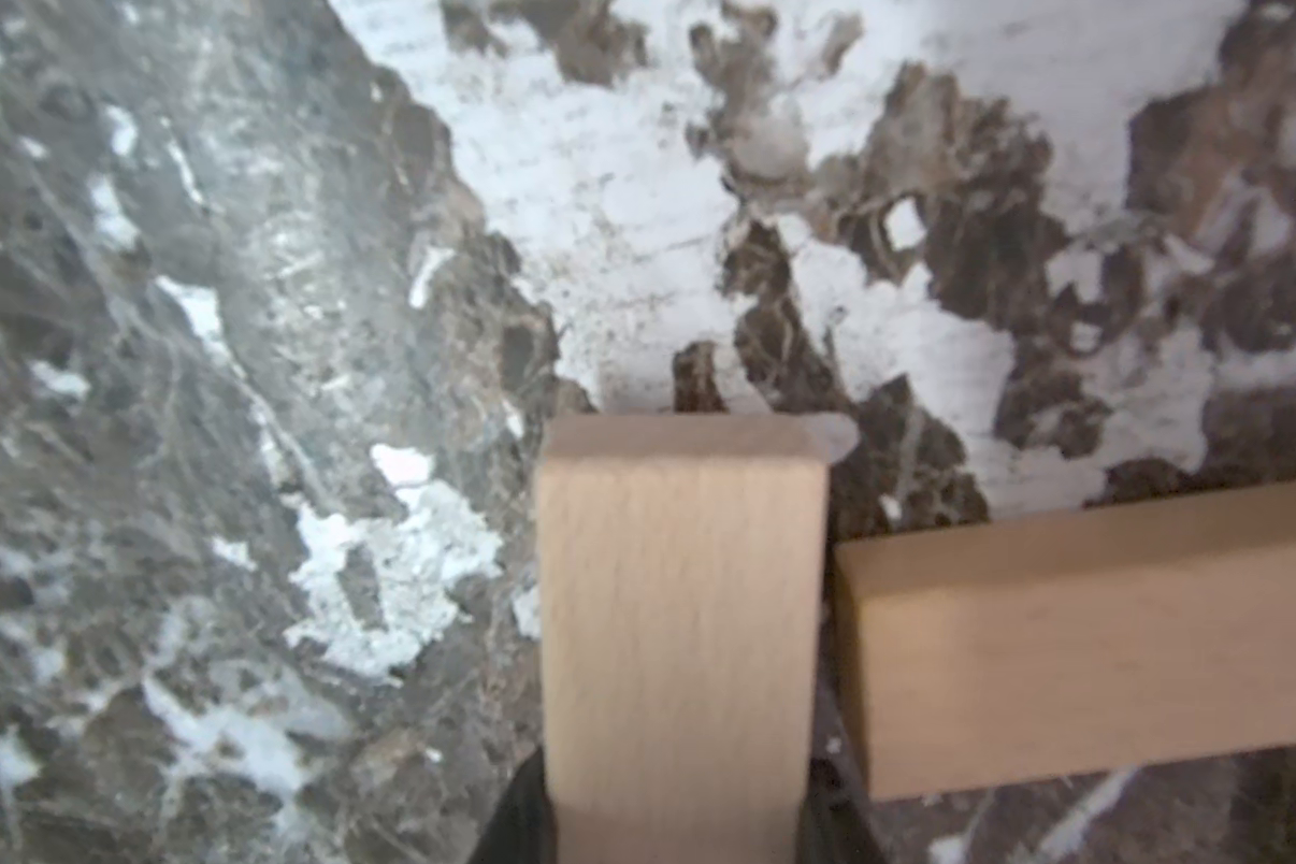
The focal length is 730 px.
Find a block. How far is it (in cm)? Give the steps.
Position in the image: (1177, 628)
Edge pixels: (1203, 494), (1238, 750)
Apparent size = sqrt((1238 - 1203)^2 + (750 - 494)^2) = 258 px
Real size: about 3.2 cm
Distance from the camera = focal length * real size / apparent size = 730 * 3.2 / 258 = 9.1 cm
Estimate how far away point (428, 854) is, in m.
0.114
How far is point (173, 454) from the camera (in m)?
0.092
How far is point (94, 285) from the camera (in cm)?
8.5
